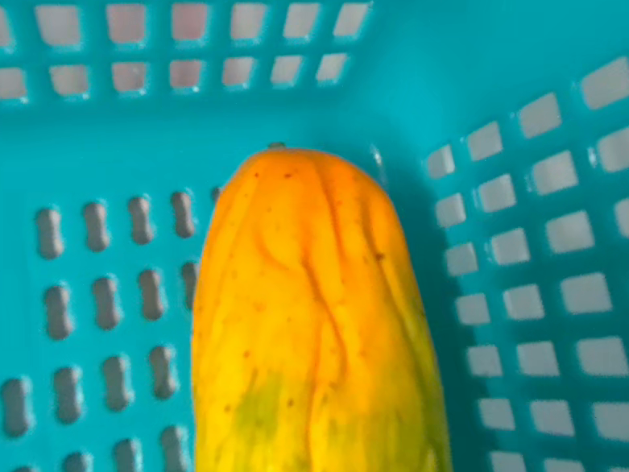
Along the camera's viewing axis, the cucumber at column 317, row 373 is 7.8 cm out.
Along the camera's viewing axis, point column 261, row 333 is 8.0 cm out.
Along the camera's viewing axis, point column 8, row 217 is 10.9 cm out.
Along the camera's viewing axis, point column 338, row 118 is 12.9 cm out.
